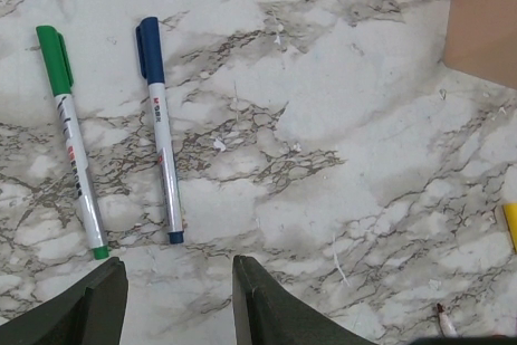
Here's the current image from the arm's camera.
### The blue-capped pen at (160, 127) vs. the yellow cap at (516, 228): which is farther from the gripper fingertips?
the yellow cap

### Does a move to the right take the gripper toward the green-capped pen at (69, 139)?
no

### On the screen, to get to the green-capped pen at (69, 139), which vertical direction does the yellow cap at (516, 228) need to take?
up

